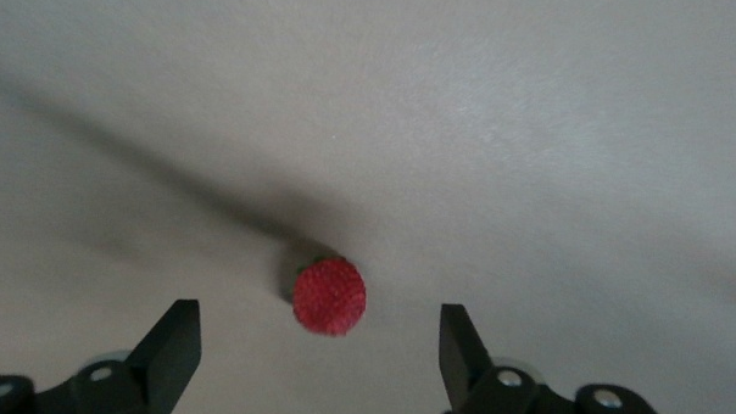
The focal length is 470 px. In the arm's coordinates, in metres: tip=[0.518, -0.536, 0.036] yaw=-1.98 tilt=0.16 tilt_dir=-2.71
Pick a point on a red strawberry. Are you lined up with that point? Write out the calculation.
Red strawberry: at (329, 295)
Spot straight below the gripper: (317, 308)
Gap right in the image: about 0.006 m
Gap up in the image: about 0.005 m
Image right, in the arm's axes = (cos(yaw), sin(yaw)) = (cos(-1.98), sin(-1.98)) = (-0.398, -0.917)
Image up, in the arm's axes = (-sin(yaw), cos(yaw)) = (0.917, -0.398)
Move = gap right * image right + gap up * image up = 0.006 * (-0.398, -0.917) + 0.005 * (0.917, -0.398) = (0.002, -0.007) m
New position = tip + move = (0.518, -0.536) + (0.002, -0.007) = (0.520, -0.543) m
Distance to move = sqrt(0.002^2 + (-0.007)^2) = 0.007 m
Lined up (within 0.02 m)? 0.007 < 0.02, so yes
